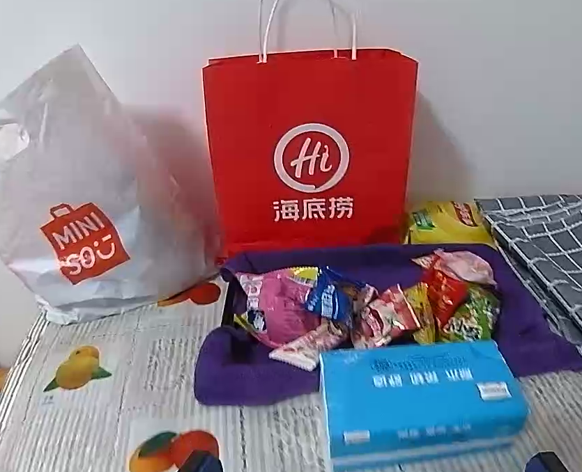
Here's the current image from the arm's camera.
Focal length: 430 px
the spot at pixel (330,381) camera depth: 30.7 cm.
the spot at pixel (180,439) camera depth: 33.5 cm.
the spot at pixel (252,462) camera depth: 30.9 cm.
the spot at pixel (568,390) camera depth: 33.5 cm.
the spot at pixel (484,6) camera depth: 50.2 cm.
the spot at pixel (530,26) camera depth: 51.4 cm.
